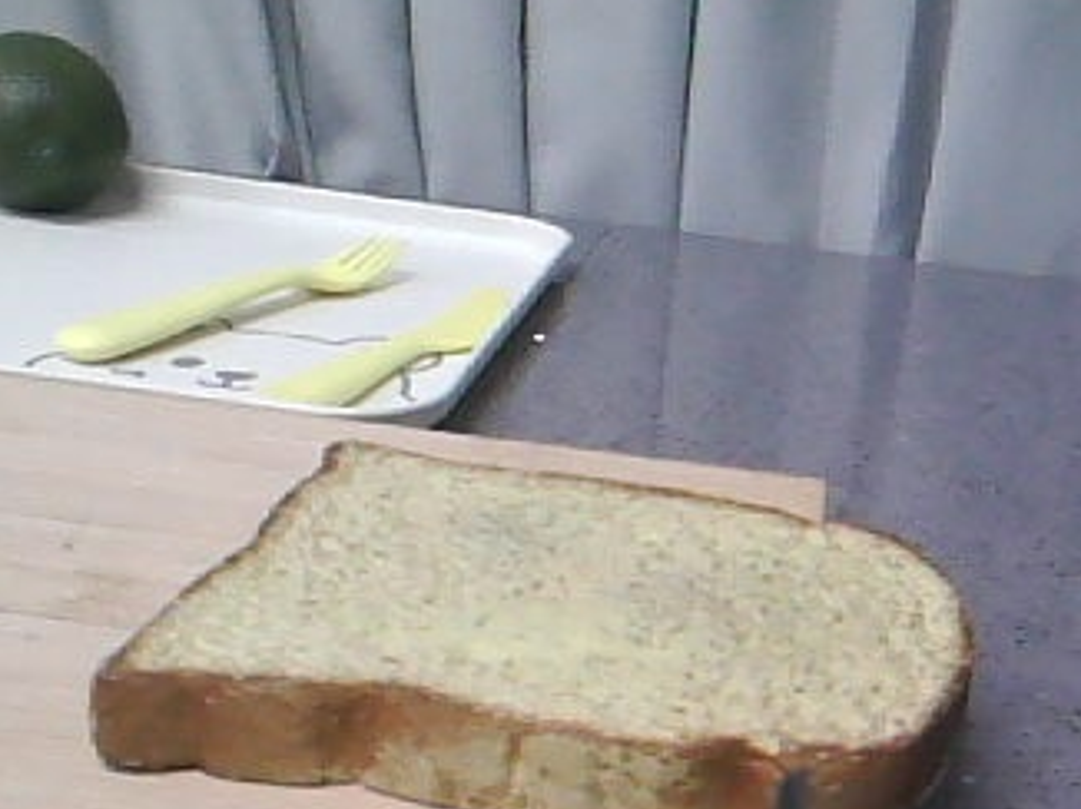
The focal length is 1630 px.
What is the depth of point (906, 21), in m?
0.729
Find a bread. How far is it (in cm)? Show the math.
Position in the image: (562, 654)
Edges: (180, 596), (964, 709)
Size in the image = √((964 - 180)² + (709 - 596)²) = 792 px
Actual size ≈ 14.1 cm
Depth = focal length · actual size / size in the image = 1630 · 14.1 / 792 = 29.0 cm
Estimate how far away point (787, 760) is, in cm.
26.5
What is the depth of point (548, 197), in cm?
77.2
